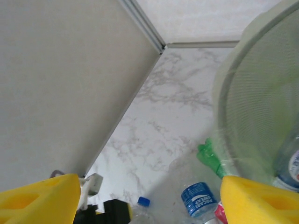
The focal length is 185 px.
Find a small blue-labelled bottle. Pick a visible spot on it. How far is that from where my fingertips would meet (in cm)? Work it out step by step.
Where the fingertips would meet: at (150, 184), depth ≈ 9.3 cm
Small blue-labelled bottle: at (200, 200), depth ≈ 35.9 cm
Ahead = object depth − fingertip depth = 35.9 − 9.3 = 26.6 cm
Right of the fingertips ≈ 9.9 cm
Down from the fingertips ≈ 13.6 cm
Straight-line distance = √(ahead² + right² + down²) = √(26.6² + 9.9² + 13.6²) = 31.5 cm
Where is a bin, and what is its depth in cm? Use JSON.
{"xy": [261, 93], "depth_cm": 23.4}
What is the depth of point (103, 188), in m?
0.61
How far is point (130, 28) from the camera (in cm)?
75.1
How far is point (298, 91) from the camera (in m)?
0.27
